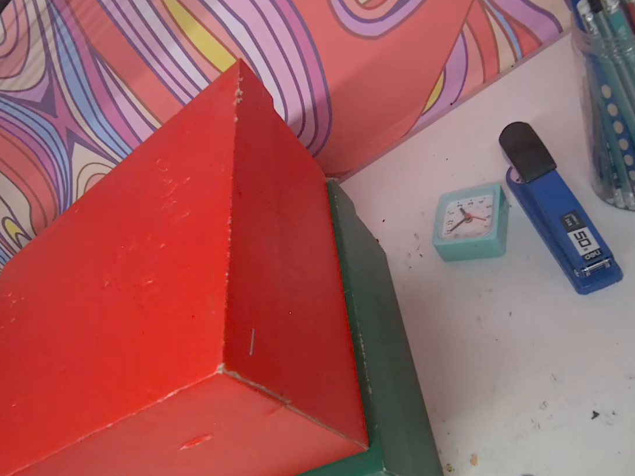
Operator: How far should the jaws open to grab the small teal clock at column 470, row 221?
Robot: 0.067 m
